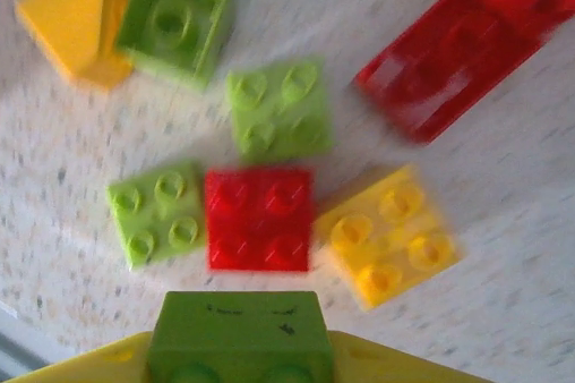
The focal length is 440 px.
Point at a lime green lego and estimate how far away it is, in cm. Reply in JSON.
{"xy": [279, 101], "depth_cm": 14.7}
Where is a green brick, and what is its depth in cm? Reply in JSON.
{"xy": [240, 362], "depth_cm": 7.5}
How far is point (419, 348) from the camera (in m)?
0.17
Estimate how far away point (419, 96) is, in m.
0.14
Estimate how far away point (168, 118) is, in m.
0.17
